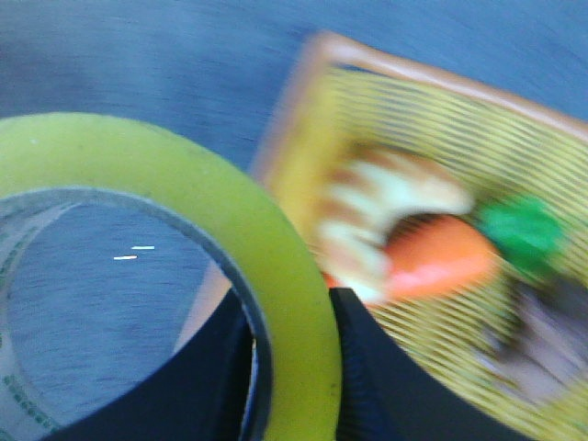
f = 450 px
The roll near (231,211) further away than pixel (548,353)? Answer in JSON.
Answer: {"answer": false}
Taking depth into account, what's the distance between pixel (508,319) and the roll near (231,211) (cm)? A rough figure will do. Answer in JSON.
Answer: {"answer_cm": 29}
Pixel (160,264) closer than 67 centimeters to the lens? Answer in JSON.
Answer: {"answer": true}
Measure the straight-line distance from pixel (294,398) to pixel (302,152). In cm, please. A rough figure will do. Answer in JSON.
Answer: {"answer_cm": 21}
